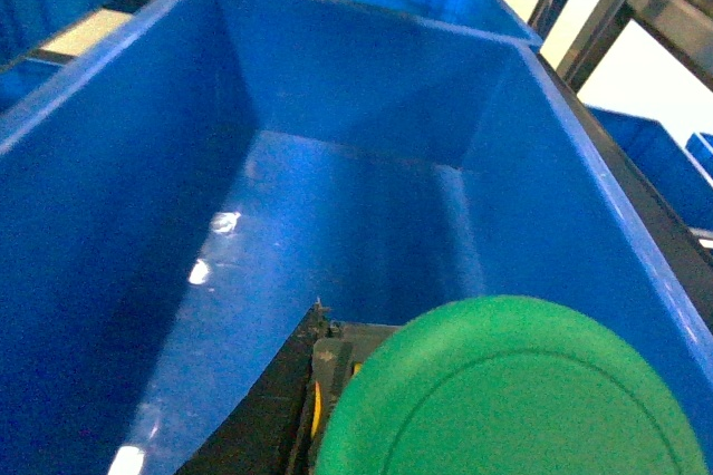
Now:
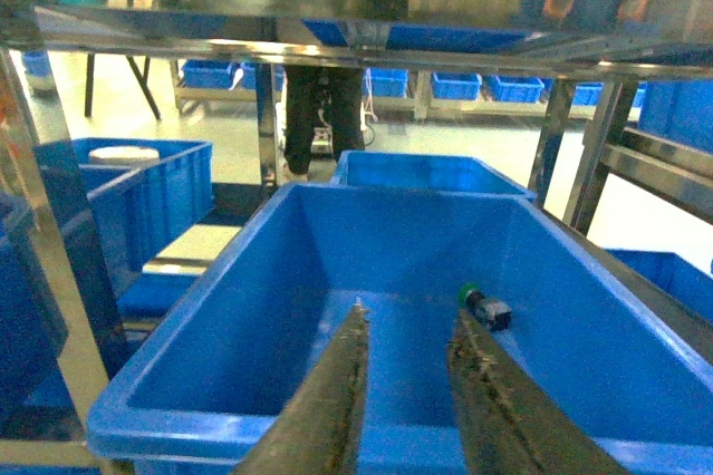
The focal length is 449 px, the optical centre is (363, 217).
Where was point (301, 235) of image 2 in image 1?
[221, 52]
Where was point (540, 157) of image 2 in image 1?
out of view
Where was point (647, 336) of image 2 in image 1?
[660, 309]
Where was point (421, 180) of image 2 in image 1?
out of view
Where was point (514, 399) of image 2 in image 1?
on the gripper
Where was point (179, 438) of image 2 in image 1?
out of view
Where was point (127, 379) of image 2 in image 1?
out of view
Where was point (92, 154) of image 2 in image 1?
out of view
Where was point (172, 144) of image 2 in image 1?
out of view
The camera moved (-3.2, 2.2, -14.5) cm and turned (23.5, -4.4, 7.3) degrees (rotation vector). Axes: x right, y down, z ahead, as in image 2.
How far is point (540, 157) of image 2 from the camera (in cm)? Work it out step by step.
Same point in image 1: out of view, so can't triangulate
Depth by eye ≈ 105.2 cm
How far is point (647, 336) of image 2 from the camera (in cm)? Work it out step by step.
Same point in image 1: (660, 309)
Lens distortion: small
Without the rotation = (660, 309) rotated by (-23.5, 4.4, -7.3) degrees = (799, 490)
Parallax in y = 490 − 336 = 154 px
Pixels from centre = 490 − 217 = 273 px
Depth = (focal length × move down − pixels from centre × move ahead) ÷ parallax = (449 × 2.2 − 273 × (-14.5)) ÷ 154 = (987.8 − (-3958.5)) ÷ 154 = 4946.3 ÷ 154 = 32.1 cm
